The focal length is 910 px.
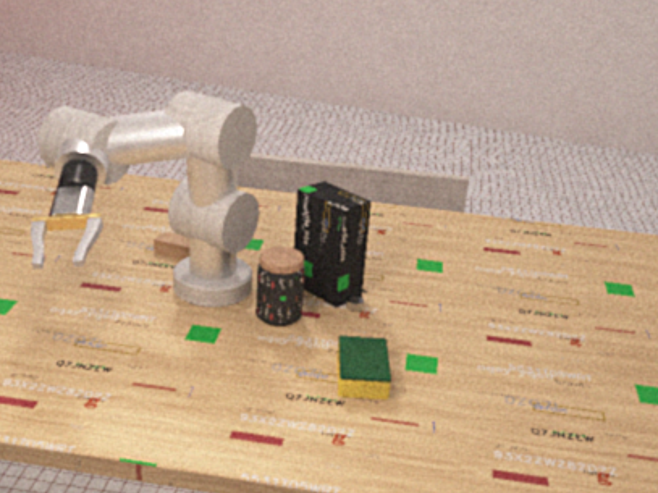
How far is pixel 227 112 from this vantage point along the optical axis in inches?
49.90

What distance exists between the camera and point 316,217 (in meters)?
1.399

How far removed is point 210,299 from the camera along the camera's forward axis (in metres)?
1.386

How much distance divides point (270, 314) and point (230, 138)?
0.265m

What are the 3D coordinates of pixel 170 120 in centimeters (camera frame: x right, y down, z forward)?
(-22.5, -17.9, 129.2)

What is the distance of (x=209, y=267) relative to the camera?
4.562 feet

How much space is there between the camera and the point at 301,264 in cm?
133.1

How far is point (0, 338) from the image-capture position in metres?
1.272

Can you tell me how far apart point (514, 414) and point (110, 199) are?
90.8 centimetres

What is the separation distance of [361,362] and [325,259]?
0.771 ft

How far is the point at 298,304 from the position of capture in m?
1.351

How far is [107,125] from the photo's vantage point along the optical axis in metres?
1.285

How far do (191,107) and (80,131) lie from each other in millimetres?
162

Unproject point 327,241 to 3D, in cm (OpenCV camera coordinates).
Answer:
(-0.3, -0.8, 139.4)

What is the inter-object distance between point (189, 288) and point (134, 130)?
0.838ft

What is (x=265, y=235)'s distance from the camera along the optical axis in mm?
1645

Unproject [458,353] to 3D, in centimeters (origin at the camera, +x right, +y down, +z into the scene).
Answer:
(18.6, 15.4, 132.8)
